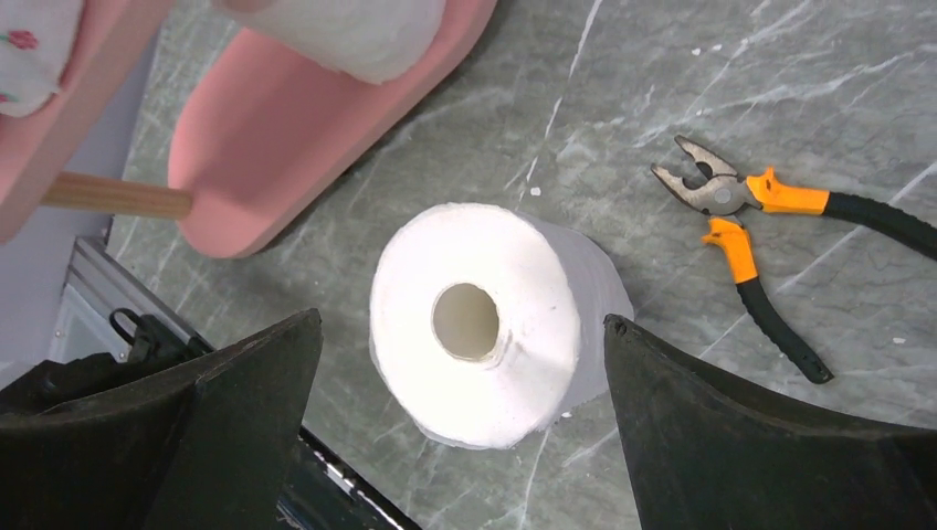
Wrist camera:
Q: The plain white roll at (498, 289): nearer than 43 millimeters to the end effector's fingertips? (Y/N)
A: N
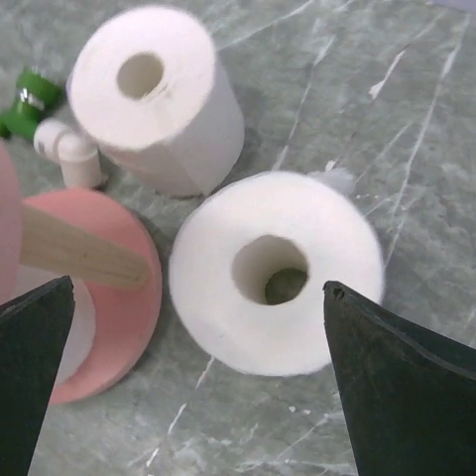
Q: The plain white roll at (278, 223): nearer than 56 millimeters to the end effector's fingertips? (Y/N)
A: N
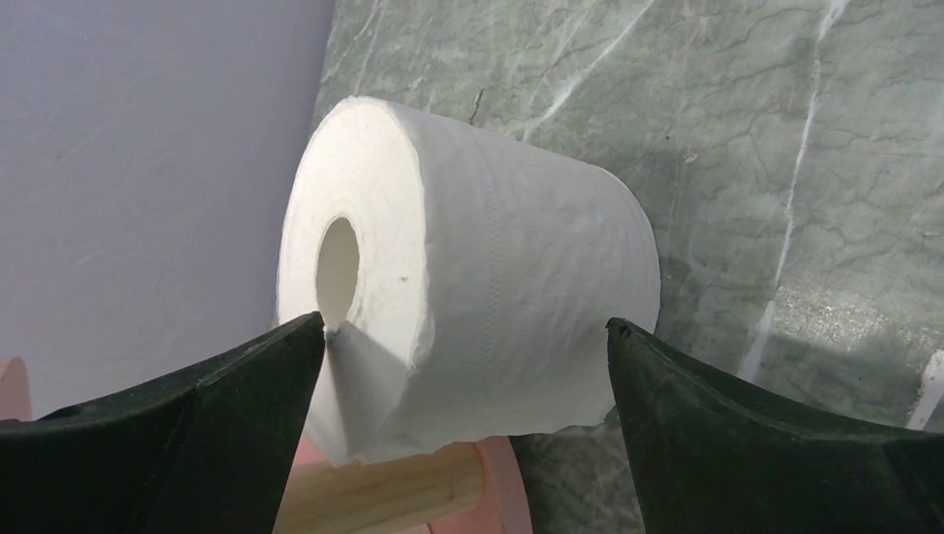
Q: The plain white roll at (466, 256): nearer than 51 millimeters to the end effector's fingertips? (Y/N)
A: Y
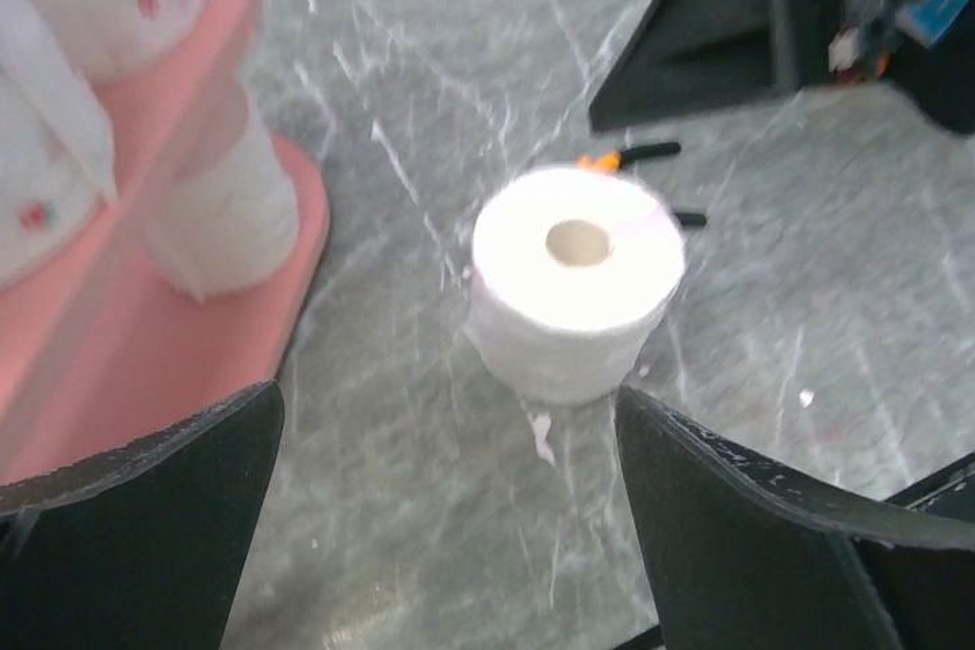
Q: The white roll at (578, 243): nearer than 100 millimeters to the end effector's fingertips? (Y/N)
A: N
